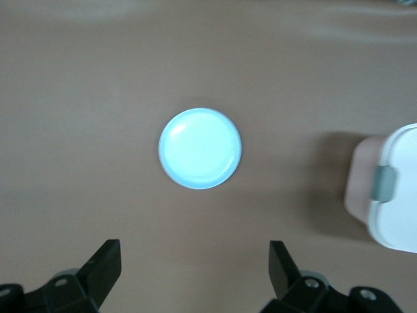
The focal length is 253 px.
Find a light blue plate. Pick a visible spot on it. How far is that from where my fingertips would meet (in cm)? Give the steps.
Where the fingertips would meet: pixel (194, 254), depth ≈ 16.4 cm
Light blue plate: pixel (200, 148), depth ≈ 59.3 cm
Ahead = object depth - fingertip depth = 59.3 - 16.4 = 42.9 cm
Right of the fingertips ≈ -1.4 cm
Down from the fingertips ≈ -8.8 cm
Straight-line distance = √(ahead² + right² + down²) = √(42.9² + (-1.4)² + (-8.8)²) = 43.8 cm
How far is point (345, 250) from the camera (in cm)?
62.2
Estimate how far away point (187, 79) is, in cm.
58.5
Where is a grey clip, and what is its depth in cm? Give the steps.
Pixel: (386, 184)
Edge pixels: (379, 202), (388, 165)
Apparent size = √((388 - 379)² + (202 - 165)²) = 38 px
Physical size ≈ 6.8 cm
Distance = focal length × physical size / apparent size = 253 × 6.8 / 38 = 45.3 cm
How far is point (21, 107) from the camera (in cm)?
58.4
